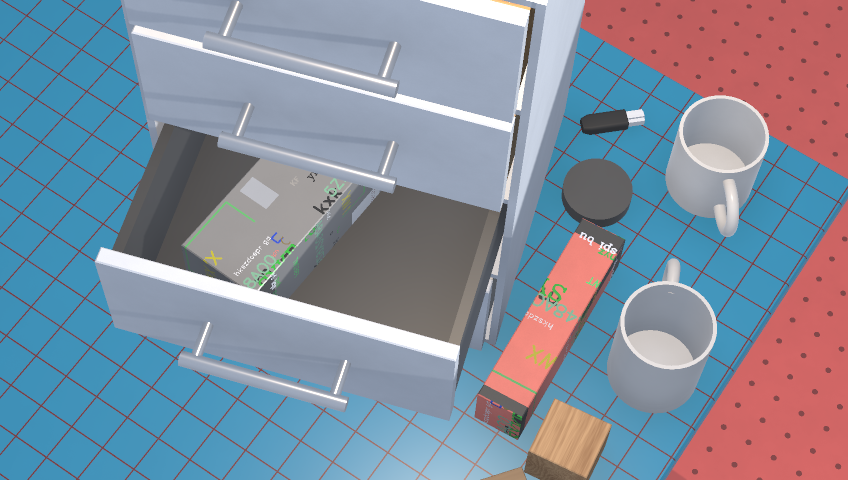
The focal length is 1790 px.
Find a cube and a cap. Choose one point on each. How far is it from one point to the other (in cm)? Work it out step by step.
Cube: at (567, 444), depth: about 137.0 cm
Cap: at (597, 192), depth: about 150.9 cm
Difference across the image: about 19.9 cm
Depth difference = 150.9 - 137.0 = 13.9 cm
Distance = sqrt(difference across the image^2 + depth difference^2) = sqrt(19.9^2 + 13.9^2) = 24.3 cm
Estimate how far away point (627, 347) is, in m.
1.37
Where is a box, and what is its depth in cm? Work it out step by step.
Position in the image: (549, 329)
Edges: (492, 426), (605, 230)
Apparent span = sqrt((605 - 492)^2 + (426 - 230)^2) = 226 px
Physical span: about 18.4 cm
Distance from the camera = focal length * physical span / apparent span = 1790 * 18.4 / 226 = 145.7 cm
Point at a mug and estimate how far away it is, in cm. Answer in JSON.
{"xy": [664, 339], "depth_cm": 146.1}
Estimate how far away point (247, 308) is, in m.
1.22
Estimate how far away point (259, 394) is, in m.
1.43
